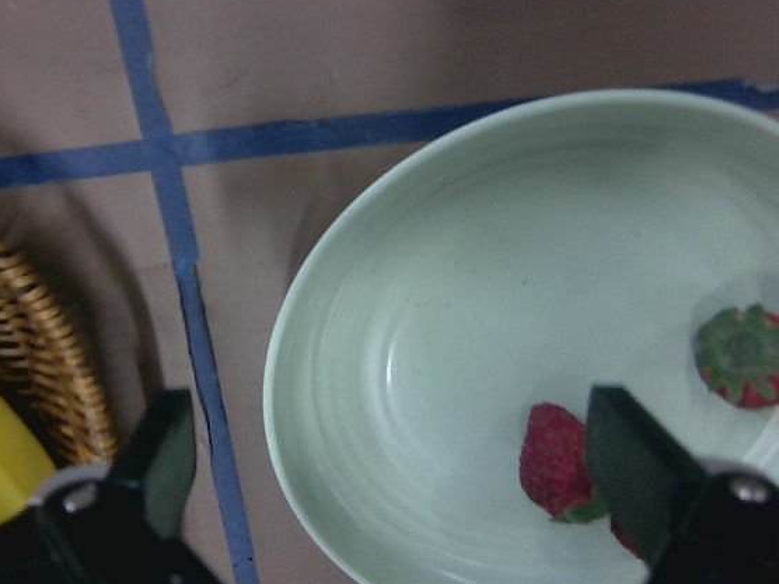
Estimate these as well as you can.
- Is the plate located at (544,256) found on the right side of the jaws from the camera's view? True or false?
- true
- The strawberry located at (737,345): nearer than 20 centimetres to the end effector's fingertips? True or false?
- true
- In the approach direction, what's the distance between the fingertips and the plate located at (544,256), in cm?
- 5 centimetres
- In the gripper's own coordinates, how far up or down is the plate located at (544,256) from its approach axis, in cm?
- up 3 centimetres
